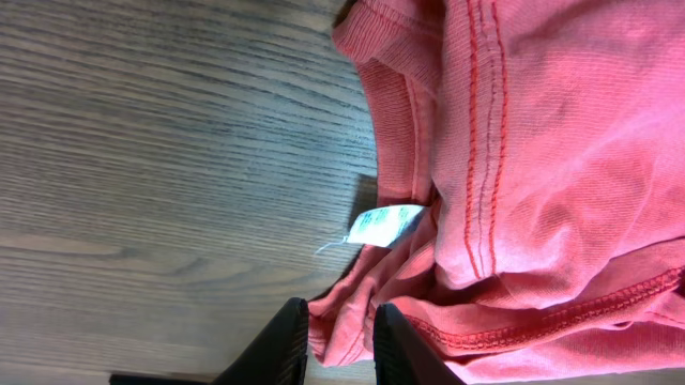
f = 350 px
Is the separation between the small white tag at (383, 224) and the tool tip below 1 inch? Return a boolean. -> false
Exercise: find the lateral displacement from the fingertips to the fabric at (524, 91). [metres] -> right by 0.048
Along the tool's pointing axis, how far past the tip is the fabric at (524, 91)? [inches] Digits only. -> 0.8
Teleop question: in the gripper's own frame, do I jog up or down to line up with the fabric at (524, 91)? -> up
